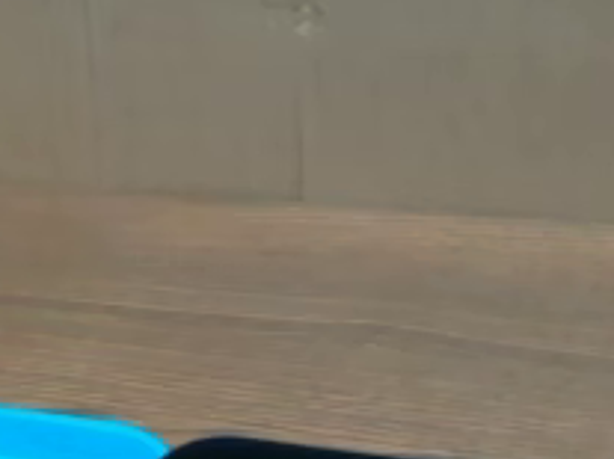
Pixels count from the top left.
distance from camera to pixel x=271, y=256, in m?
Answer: About 0.584m from the camera.
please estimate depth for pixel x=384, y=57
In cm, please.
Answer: Roughly 60.4cm from the viewpoint.
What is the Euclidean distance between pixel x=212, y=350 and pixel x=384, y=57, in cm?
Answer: It comes to 22.7cm.
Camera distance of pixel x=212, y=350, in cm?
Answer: 48.5cm from the camera.
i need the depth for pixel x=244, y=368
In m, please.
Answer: It's 0.470m away.
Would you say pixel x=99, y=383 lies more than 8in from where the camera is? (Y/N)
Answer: Y.
